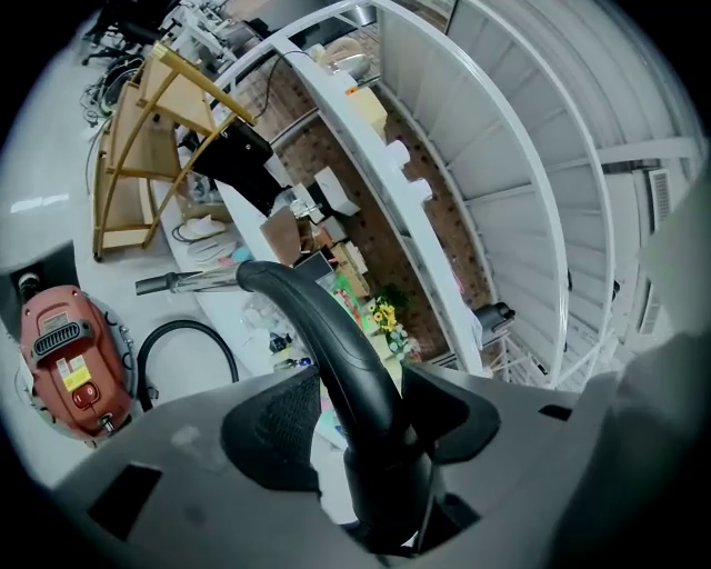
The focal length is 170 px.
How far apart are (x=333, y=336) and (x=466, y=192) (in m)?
1.054

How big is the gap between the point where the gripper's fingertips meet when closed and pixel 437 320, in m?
1.221

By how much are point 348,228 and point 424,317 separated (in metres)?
0.824

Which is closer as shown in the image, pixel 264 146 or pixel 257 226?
pixel 257 226

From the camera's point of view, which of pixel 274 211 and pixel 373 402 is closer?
pixel 373 402

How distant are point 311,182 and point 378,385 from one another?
1.182 meters

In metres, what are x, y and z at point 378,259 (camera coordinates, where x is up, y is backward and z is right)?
(0.165, -1.082, 0.125)

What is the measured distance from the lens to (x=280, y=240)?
1.517ft

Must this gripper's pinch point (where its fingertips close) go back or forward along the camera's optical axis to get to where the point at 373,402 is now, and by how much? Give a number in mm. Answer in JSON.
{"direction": "back", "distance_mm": 35}

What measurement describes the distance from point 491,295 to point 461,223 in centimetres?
54.4

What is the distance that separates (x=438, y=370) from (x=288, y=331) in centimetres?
81.7

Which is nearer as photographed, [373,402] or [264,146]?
[373,402]

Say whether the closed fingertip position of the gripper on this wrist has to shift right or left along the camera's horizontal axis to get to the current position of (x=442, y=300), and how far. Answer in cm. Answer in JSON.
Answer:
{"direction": "right", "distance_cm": 22.4}

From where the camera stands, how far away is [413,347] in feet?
2.953

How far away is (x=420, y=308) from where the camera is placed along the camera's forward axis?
1.156 meters

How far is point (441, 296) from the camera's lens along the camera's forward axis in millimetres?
431

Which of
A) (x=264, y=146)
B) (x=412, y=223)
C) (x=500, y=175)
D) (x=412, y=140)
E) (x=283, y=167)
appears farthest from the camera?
(x=283, y=167)

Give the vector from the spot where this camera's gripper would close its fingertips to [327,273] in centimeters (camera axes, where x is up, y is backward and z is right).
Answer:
(8.9, -43.1, -11.2)

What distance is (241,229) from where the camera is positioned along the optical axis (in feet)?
1.438

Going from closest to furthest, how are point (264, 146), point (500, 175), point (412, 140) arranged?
1. point (500, 175)
2. point (264, 146)
3. point (412, 140)

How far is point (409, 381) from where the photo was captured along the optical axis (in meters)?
0.080

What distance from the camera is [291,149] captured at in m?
0.906

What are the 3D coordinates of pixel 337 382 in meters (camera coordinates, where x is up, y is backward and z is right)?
(-0.052, -0.082, -0.012)

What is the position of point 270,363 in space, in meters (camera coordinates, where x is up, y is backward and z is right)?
(-0.376, -0.704, -0.420)

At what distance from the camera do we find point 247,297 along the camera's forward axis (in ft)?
2.381

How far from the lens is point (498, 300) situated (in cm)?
97.5

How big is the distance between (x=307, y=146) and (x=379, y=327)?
1.205 meters
